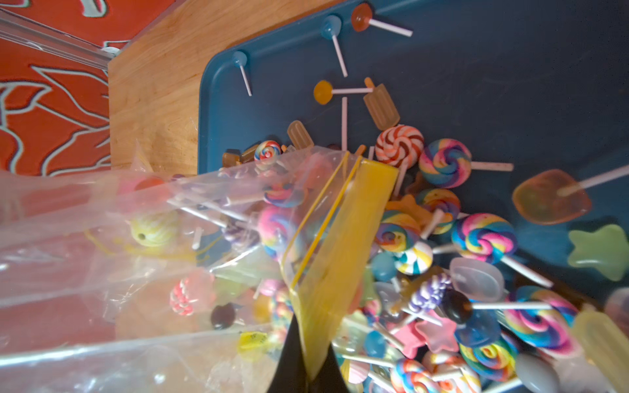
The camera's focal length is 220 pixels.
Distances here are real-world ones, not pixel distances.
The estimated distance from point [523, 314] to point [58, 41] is 73.4 centimetres.
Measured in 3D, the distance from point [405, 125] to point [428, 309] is 10.0 centimetres.
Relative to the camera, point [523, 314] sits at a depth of 10.1 centimetres.
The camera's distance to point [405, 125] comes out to 13.9 centimetres.
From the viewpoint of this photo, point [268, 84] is 20.6 centimetres away.
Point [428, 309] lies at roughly 11.5 centimetres from the camera.
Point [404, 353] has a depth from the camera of 12.4 centimetres.
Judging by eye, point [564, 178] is 10.2 centimetres from the camera.
